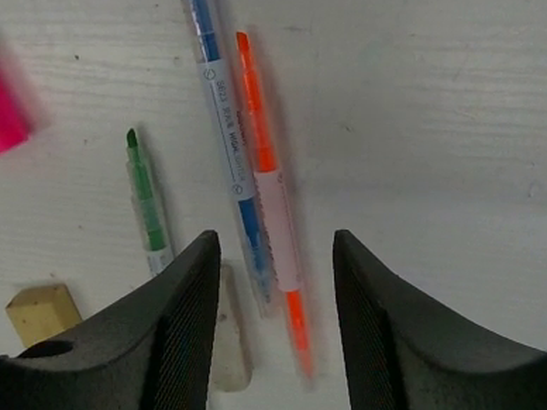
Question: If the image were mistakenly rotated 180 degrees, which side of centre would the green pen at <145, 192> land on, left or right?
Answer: right

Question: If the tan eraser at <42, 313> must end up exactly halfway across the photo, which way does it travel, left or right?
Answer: right

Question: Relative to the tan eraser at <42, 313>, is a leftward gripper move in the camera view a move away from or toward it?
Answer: toward

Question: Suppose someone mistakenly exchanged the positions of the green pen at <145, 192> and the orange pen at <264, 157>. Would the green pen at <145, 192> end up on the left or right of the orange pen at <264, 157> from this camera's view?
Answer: right

